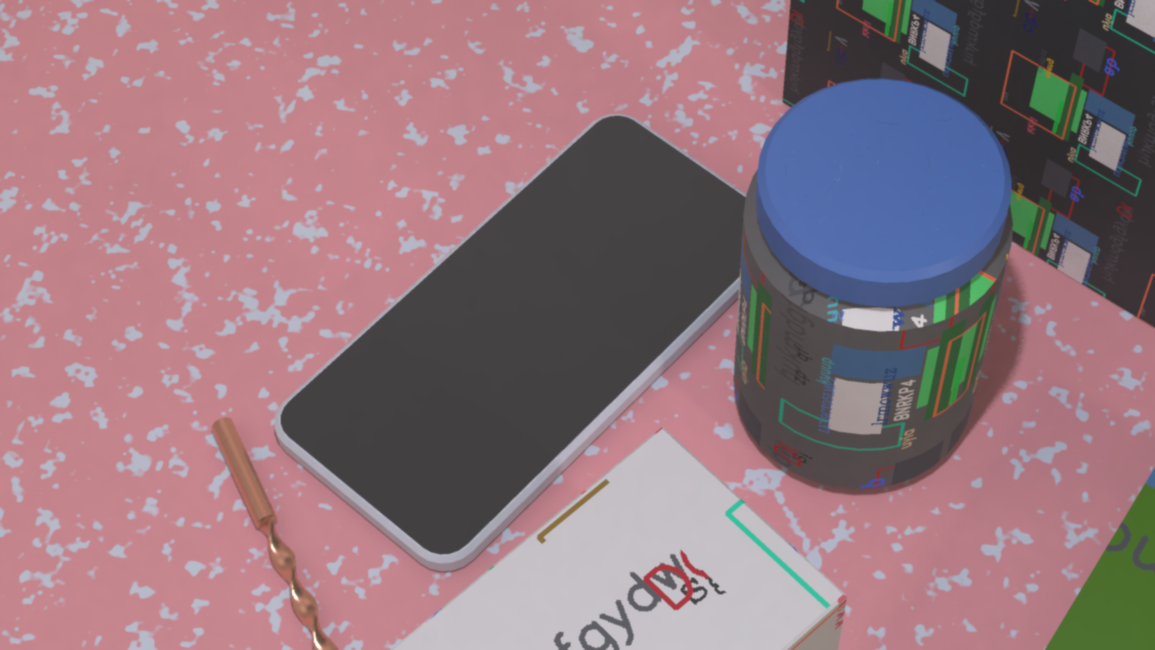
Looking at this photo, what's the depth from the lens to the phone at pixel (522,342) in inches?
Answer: 26.1 inches.
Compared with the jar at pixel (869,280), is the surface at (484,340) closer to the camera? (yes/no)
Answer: No.
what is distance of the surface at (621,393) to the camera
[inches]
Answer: 25.7 inches.
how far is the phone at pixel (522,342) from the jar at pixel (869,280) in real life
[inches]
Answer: 5.6 inches.
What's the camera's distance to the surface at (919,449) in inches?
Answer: 24.5 inches.
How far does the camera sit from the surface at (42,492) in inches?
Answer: 25.5 inches.
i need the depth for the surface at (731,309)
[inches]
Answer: 26.6 inches.
